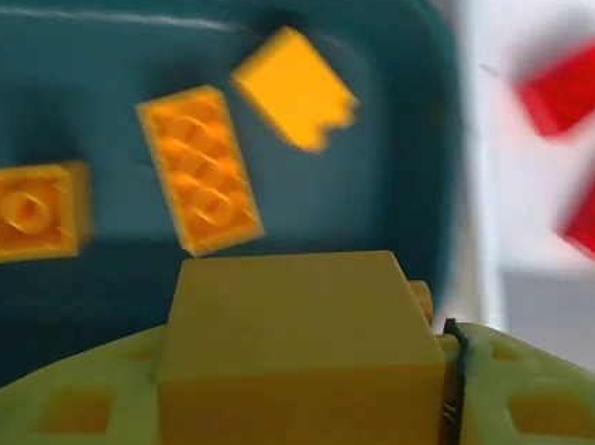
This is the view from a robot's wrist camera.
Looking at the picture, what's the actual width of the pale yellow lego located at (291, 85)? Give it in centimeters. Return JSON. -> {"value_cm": 4.3}
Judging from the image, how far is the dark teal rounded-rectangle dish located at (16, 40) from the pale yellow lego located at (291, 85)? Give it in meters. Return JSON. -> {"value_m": 0.119}
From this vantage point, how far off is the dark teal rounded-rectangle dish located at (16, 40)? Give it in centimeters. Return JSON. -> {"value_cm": 23.2}
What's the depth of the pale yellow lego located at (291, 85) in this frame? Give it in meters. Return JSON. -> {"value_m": 0.227}
